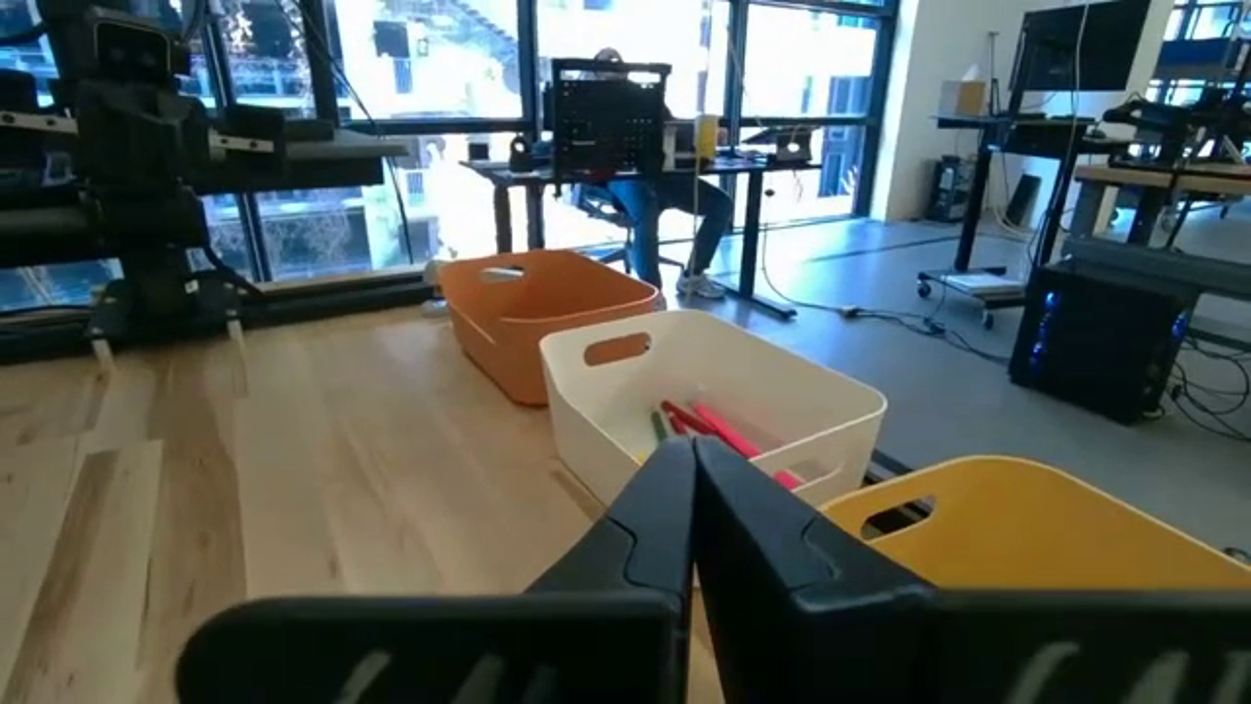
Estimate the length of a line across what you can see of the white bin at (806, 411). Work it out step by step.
True size: about 20.3 cm
Edges: (551, 406), (883, 409)
Size in the image = sqrt((883 - 551)^2 + (409 - 406)^2) = 332 px
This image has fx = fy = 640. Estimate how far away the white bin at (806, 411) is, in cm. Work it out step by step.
Distance = focal length * true size / size in the image = 640 * 20.3 / 332 = 39.1 cm
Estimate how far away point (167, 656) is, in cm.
28.0
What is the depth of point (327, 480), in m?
0.41
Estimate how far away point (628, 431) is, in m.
0.47
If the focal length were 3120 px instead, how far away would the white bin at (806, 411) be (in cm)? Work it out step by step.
Distance = focal length * true size / size in the image = 3120 * 20.3 / 332 = 190.8 cm
